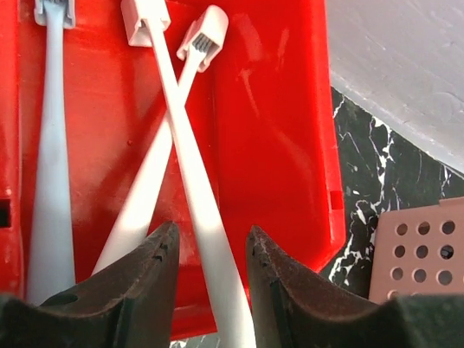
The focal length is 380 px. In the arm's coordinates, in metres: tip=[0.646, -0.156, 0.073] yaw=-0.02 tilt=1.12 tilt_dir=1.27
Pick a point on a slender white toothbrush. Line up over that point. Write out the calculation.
Slender white toothbrush: at (201, 45)
Where the gripper would land: (210, 232)
Error right in the picture ≈ 0.004 m
Error up in the picture ≈ 0.092 m
Picture right, in the arm's axes = (cos(yaw), sin(yaw)) = (cos(-0.02), sin(-0.02)) = (1.000, -0.020)
Picture up, in the arm's axes = (-sin(yaw), cos(yaw)) = (0.020, 1.000)
Move = error right × picture right + error up × picture up = 0.004 × (1.000, -0.020) + 0.092 × (0.020, 1.000) = (0.006, 0.092) m
New position = tip + move = (0.646, -0.156) + (0.006, 0.092) = (0.652, -0.064) m
Distance to move = √(0.006² + 0.092²) = 0.092 m
Lined up before the move (within 0.02 m)? 0.092 ≥ 0.02, so no
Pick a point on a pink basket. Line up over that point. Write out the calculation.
Pink basket: at (438, 241)
Where the gripper would land: (210, 232)
Error right in the picture ≈ 0.151 m
Error up in the picture ≈ -0.001 m
Picture right, in the arm's axes = (cos(yaw), sin(yaw)) = (cos(-0.02), sin(-0.02)) = (1.000, -0.020)
Picture up, in the arm's axes = (-sin(yaw), cos(yaw)) = (0.020, 1.000)
Move = error right × picture right + error up × picture up = 0.151 × (1.000, -0.020) + (-0.001) × (0.020, 1.000) = (0.151, -0.004) m
New position = tip + move = (0.646, -0.156) + (0.151, -0.004) = (0.797, -0.160) m
Distance to move = √(0.151² + (-0.004)²) = 0.151 m
Lined up before the move (within 0.02 m)? 0.151 ≥ 0.02, so no
